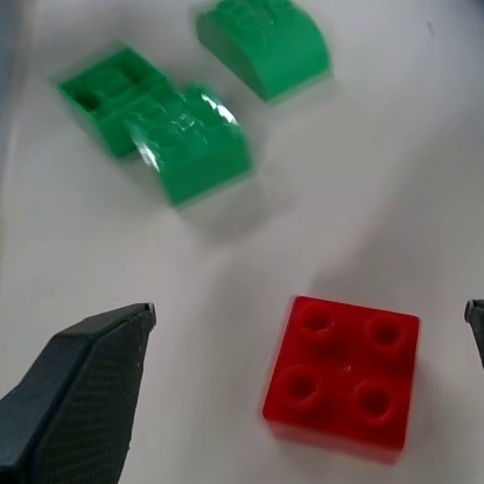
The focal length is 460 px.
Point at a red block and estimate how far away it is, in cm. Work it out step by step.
Position in the image: (346, 373)
Edges: (328, 447), (362, 307)
Apparent span = √((362 − 328)² + (447 − 307)²) = 144 px
True span ≈ 3.2 cm
Depth = focal length × true span / apparent span = 460 × 3.2 / 144 = 10.2 cm
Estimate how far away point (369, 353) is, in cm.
10.2
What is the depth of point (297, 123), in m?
0.168
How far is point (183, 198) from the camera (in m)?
0.151
